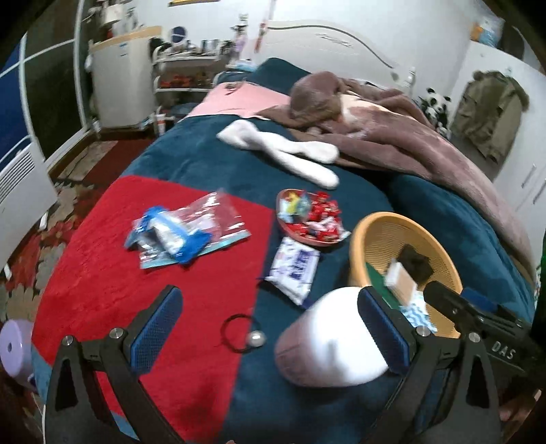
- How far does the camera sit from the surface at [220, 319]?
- The camera is 27.6 cm from the surface at [220, 319].
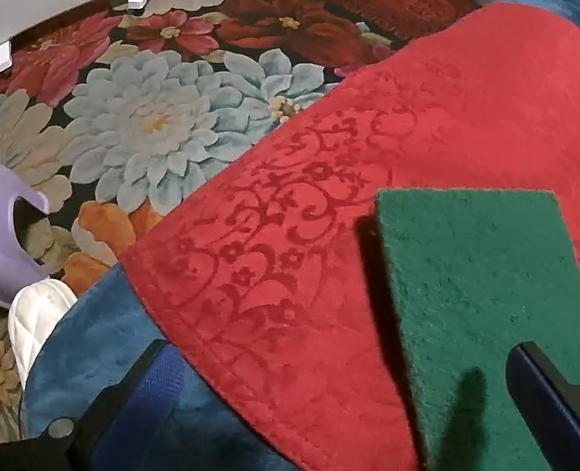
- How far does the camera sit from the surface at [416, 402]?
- The camera is 11.1 cm from the surface at [416, 402].
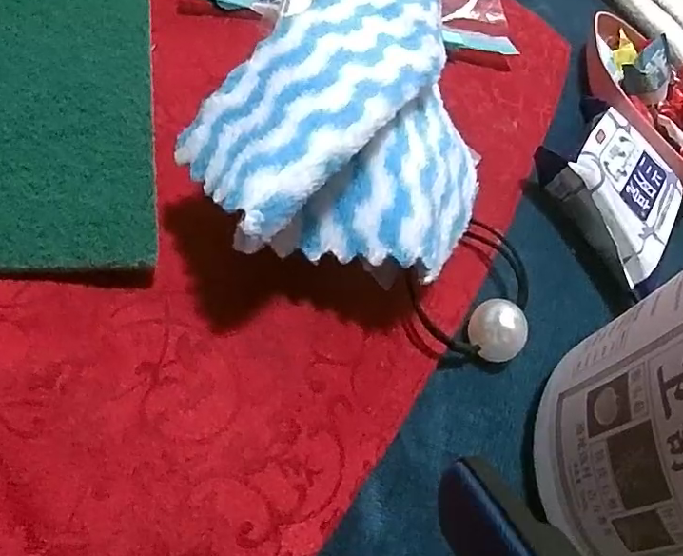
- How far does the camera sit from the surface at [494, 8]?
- The camera is 32.0 cm from the surface at [494, 8].
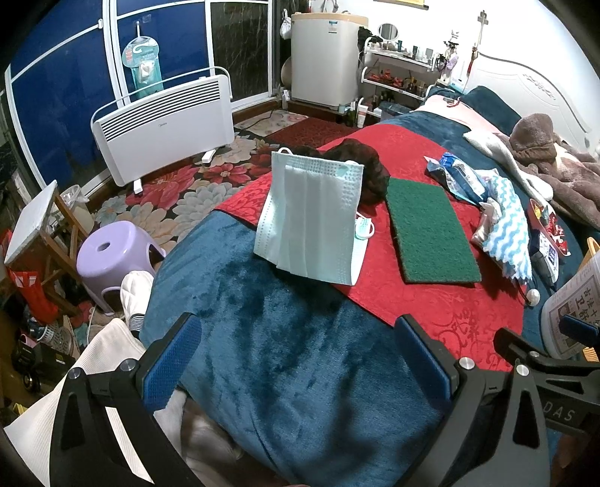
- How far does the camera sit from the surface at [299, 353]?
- The camera is 16.2 cm from the surface at [299, 353].
